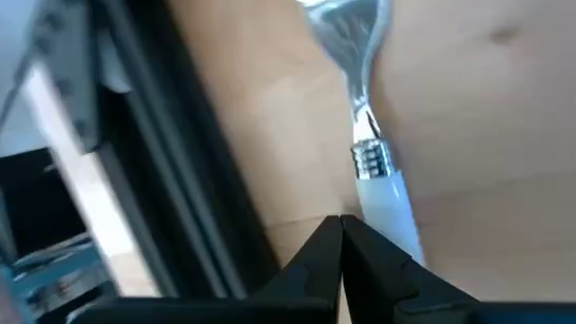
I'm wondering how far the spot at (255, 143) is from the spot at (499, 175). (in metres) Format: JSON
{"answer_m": 0.086}
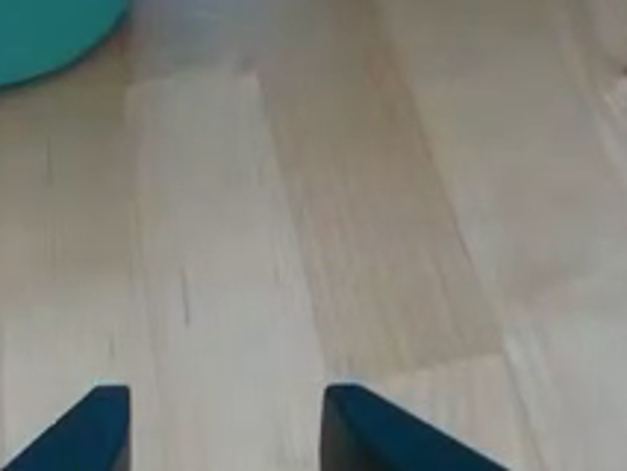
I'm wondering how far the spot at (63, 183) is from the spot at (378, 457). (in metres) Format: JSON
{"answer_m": 0.253}
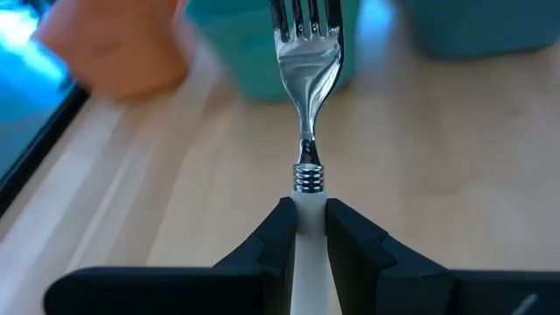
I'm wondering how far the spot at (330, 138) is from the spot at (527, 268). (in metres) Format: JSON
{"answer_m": 0.191}
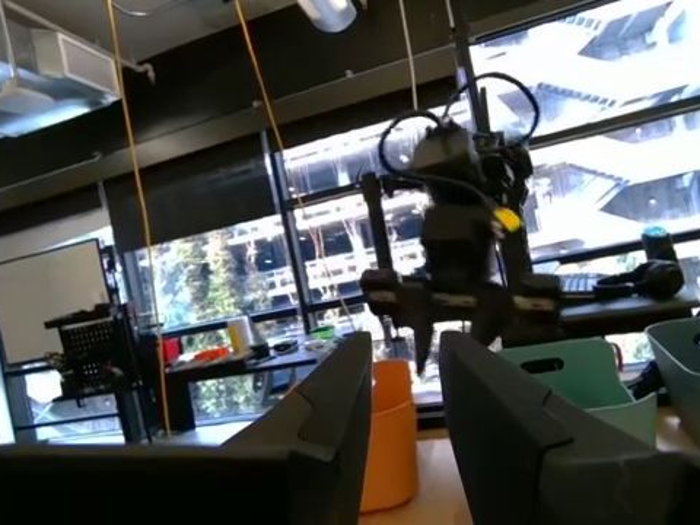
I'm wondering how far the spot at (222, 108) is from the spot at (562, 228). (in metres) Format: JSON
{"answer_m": 2.478}
